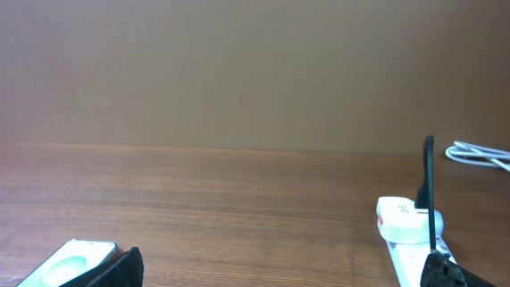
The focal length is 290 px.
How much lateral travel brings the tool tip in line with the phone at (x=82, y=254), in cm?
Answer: Maybe 24cm left.
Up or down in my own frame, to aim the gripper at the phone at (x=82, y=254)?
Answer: It's down.
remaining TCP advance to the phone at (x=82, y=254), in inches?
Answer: 8in along the approach axis.
